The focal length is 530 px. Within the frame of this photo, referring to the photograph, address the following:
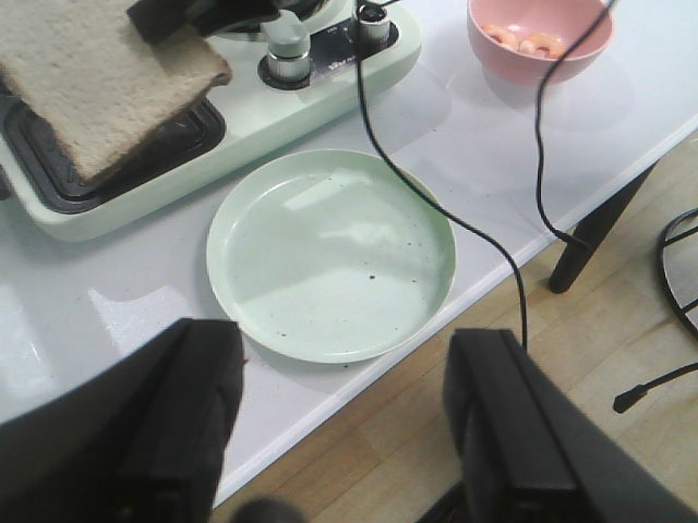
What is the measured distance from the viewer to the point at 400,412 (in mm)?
1121

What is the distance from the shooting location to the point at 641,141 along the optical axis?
49.8 centimetres

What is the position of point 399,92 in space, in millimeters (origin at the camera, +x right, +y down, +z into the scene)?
(48, -141, 520)

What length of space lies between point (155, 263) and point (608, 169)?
1.285 ft

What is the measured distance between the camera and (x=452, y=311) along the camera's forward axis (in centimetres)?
40.0

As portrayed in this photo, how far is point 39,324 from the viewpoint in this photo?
0.380 metres

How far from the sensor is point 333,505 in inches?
40.29

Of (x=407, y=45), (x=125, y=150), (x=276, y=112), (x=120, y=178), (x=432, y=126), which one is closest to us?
(x=125, y=150)

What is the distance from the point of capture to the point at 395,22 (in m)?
0.479

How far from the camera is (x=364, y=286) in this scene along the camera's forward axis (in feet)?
1.310

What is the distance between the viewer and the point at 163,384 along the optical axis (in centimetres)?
9.0

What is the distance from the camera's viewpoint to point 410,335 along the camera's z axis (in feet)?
1.211

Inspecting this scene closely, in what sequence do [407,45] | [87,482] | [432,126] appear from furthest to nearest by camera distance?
[432,126] > [407,45] > [87,482]

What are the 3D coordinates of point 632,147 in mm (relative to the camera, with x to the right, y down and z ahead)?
(258, -82, 493)

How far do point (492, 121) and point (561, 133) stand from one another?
0.209 feet

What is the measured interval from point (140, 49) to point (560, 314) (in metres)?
1.168

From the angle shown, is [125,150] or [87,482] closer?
[87,482]

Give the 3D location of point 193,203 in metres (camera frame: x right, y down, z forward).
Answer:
(-0.128, -0.028, 0.440)

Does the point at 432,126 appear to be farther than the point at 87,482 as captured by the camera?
Yes

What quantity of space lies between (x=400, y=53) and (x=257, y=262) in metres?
0.216

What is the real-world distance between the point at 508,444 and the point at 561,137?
0.467 meters
